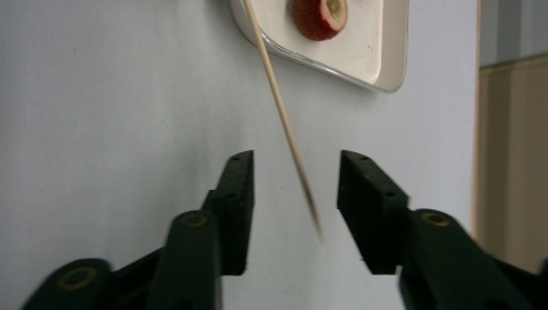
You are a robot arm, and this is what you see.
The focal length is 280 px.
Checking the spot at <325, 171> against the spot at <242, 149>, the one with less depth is the spot at <242, 149>.
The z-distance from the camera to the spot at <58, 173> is 0.093 metres.
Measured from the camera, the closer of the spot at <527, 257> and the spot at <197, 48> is the spot at <197, 48>.
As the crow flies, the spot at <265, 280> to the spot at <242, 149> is 0.071 metres.
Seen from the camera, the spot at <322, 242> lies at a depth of 0.176 metres.
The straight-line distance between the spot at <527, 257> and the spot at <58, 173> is 1.292 metres.
